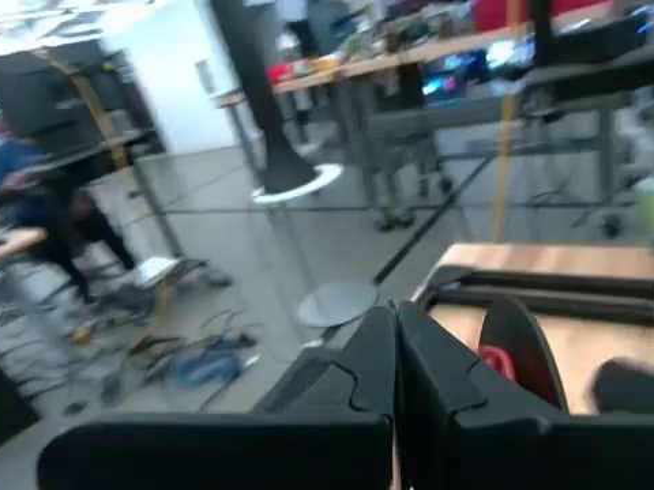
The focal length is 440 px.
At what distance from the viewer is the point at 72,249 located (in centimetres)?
240.9

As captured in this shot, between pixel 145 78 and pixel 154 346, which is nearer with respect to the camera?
pixel 154 346

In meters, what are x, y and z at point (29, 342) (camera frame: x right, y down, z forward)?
(-1.506, 0.496, 2.314)

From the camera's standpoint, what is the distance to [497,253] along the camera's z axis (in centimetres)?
70.5

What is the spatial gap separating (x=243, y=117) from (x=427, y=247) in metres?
1.723

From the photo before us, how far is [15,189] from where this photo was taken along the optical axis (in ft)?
7.294

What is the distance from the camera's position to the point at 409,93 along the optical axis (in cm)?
246.1

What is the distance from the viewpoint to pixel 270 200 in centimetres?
177.7

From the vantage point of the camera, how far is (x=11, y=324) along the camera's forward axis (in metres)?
2.263

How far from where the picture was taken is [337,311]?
204.9cm

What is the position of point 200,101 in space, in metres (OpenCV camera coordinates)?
(-1.425, -1.635, 5.126)

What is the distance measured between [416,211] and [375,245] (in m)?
0.454

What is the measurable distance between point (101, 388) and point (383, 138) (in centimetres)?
191.3

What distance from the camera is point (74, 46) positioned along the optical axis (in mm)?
2190

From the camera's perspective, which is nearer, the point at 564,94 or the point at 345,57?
the point at 564,94

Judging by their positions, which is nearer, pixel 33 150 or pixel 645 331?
pixel 645 331

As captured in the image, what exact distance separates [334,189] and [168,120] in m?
2.606
